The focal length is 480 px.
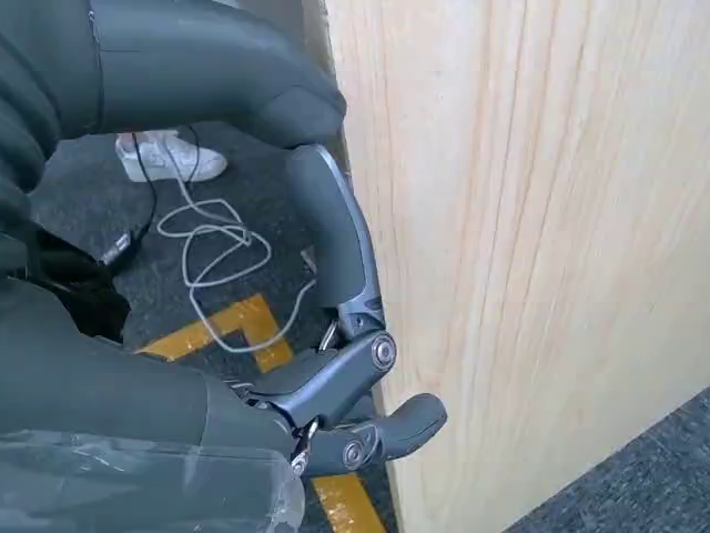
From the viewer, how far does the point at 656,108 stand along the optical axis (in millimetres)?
195

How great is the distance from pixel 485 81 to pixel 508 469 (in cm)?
39.6

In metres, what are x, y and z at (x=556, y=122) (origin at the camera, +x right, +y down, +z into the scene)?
(0.072, -0.051, 0.171)

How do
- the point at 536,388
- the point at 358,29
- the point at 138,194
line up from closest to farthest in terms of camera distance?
the point at 358,29 < the point at 536,388 < the point at 138,194

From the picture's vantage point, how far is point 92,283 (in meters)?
0.424

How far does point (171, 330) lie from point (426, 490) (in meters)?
0.692

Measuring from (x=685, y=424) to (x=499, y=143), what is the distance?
0.730 meters

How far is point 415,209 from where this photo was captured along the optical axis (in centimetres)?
16.5

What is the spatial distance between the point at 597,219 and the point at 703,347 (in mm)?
411

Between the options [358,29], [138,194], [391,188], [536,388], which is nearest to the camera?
[358,29]

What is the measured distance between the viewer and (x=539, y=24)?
0.141 m

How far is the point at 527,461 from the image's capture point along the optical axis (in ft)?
1.489

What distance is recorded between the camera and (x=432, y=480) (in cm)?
35.0

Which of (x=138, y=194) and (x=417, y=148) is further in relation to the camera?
(x=138, y=194)

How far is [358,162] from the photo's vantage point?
0.143 meters

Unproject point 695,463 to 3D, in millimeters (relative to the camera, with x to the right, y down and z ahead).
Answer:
(468, 271, 653)

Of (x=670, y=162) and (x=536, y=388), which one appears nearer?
(x=670, y=162)

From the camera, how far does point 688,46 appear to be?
180mm

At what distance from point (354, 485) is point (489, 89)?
659 mm

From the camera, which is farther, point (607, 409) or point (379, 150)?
point (607, 409)

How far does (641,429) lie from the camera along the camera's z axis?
2.136 feet

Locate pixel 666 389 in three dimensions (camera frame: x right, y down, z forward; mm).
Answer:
(367, 145, 562)

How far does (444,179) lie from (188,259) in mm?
965
